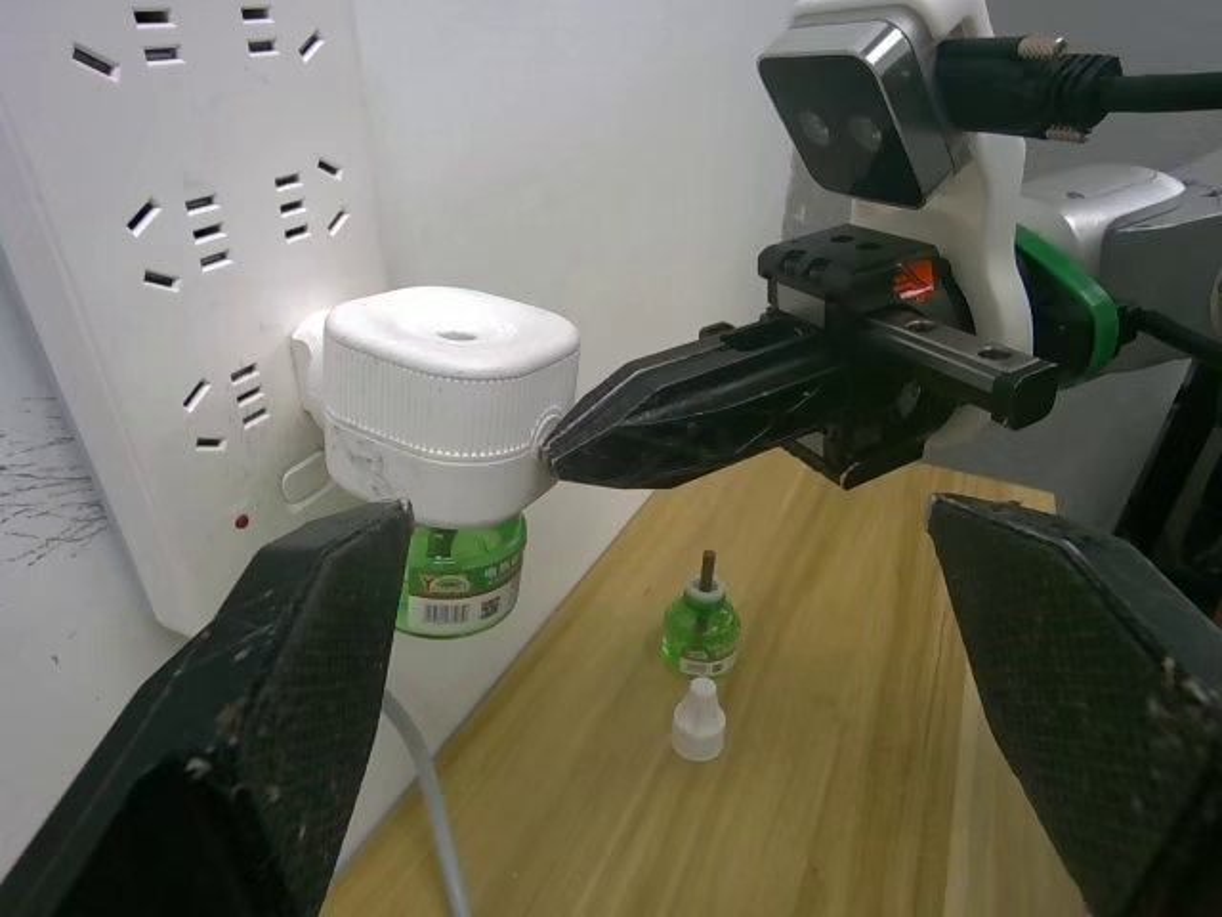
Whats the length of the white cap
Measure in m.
0.041 m
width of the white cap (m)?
0.025 m
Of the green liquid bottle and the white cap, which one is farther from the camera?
The white cap
